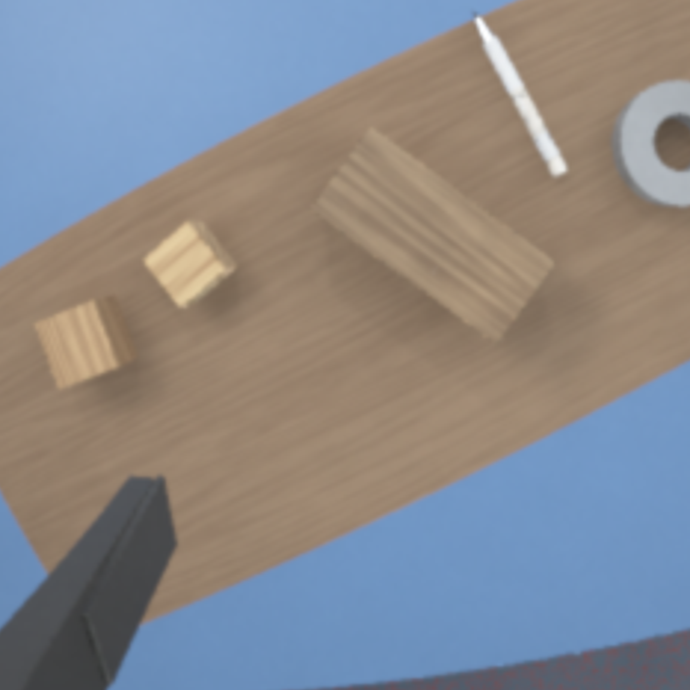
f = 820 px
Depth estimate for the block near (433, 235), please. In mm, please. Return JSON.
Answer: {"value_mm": 372}
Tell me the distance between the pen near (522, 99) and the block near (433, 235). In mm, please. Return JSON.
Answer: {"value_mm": 102}
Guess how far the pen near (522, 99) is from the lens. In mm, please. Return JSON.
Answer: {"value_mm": 410}
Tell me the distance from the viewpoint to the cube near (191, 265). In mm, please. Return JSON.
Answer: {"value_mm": 410}
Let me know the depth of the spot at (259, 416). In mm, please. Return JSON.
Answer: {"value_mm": 451}
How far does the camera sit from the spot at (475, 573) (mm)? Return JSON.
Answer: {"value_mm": 458}
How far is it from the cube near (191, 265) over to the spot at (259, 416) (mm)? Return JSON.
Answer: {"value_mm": 94}
